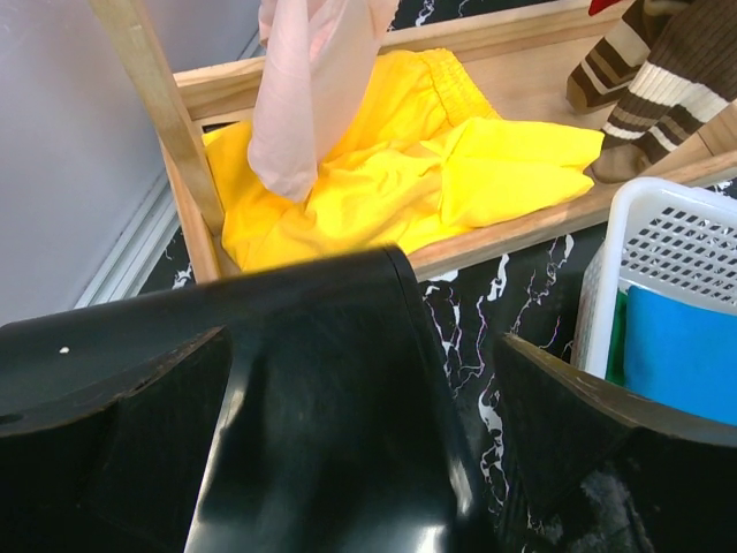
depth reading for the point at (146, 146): 41.1 centimetres
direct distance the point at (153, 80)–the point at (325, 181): 12.7 centimetres
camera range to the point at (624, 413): 8.0 centimetres
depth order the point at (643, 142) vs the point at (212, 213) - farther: the point at (643, 142)
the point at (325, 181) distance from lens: 32.4 centimetres
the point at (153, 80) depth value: 23.1 centimetres
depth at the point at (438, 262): 36.8 centimetres
